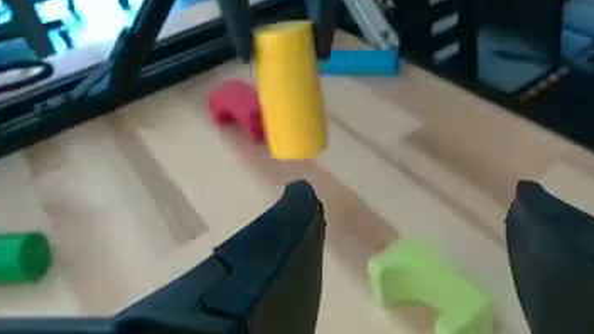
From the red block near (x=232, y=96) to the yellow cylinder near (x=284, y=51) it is 21 cm.
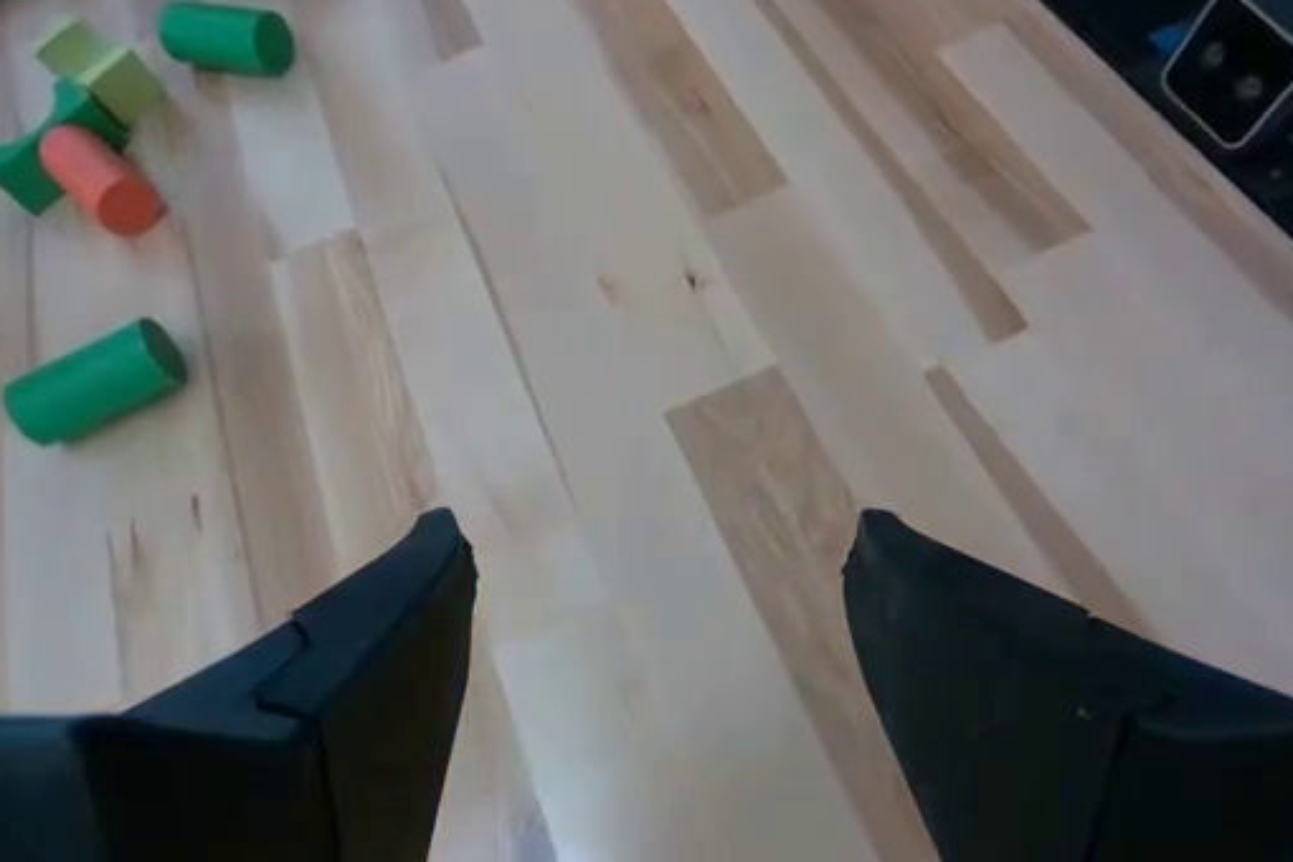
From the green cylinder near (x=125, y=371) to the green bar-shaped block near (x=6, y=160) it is 15 cm.
